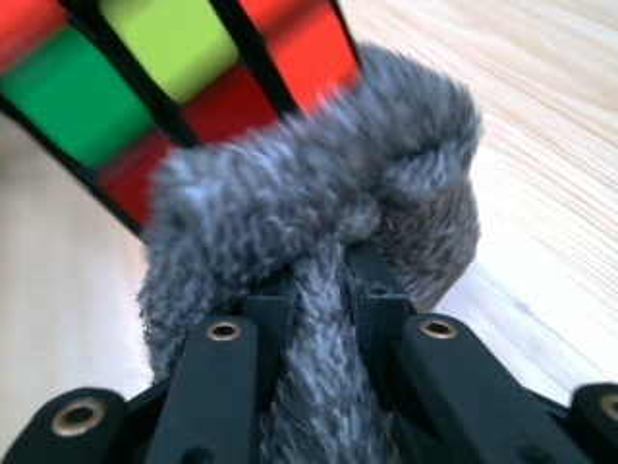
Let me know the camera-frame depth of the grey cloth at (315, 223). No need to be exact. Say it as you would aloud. Eight centimetres.
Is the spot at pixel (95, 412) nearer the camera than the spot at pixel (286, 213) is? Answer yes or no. Yes.
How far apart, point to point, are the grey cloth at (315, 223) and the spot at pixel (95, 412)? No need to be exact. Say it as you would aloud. Five centimetres.
